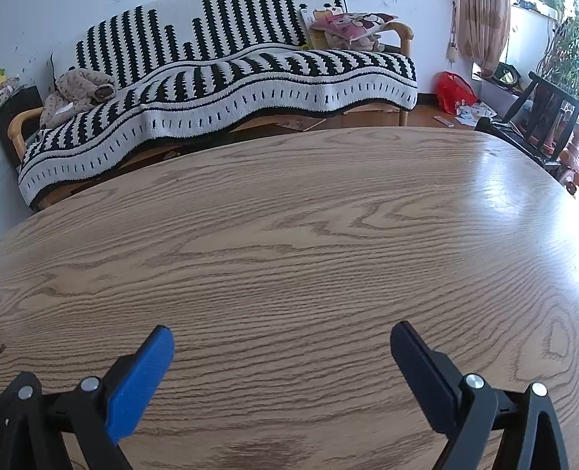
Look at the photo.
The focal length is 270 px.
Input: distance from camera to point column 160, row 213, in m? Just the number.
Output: 0.276
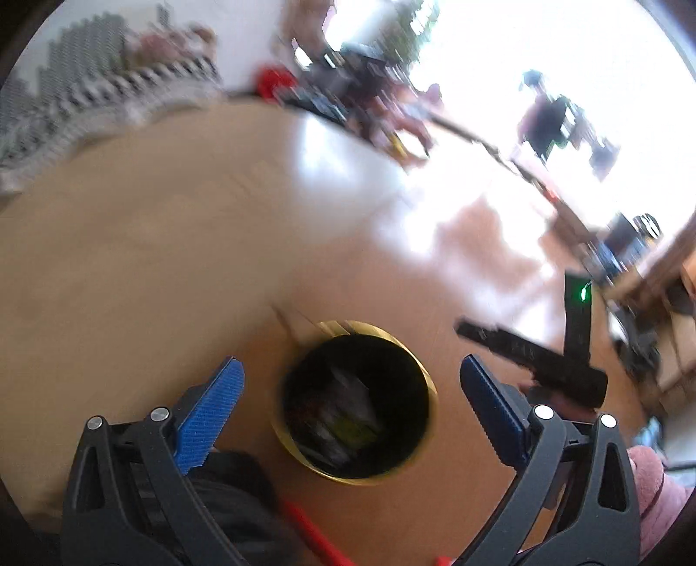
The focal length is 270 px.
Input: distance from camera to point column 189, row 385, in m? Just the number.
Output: 0.137
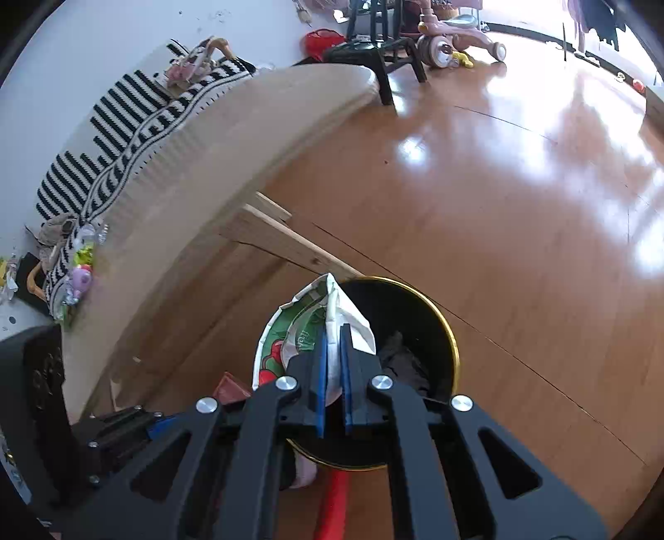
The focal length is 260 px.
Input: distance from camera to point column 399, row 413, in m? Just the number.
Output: 0.062
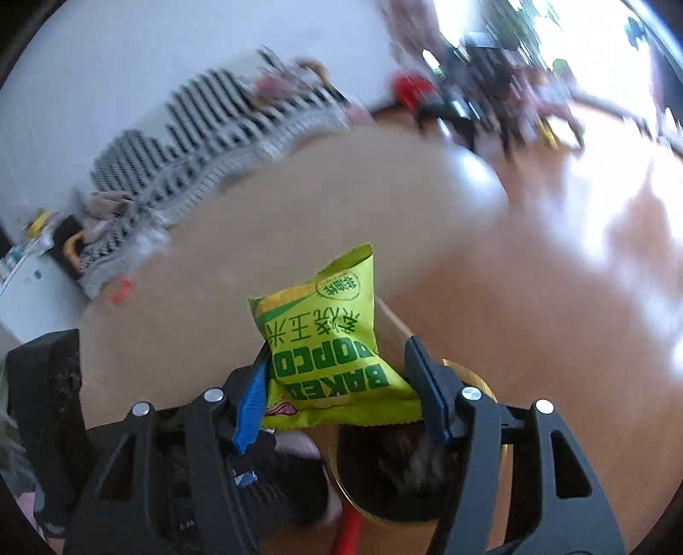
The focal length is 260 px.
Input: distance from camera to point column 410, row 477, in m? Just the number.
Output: 0.370
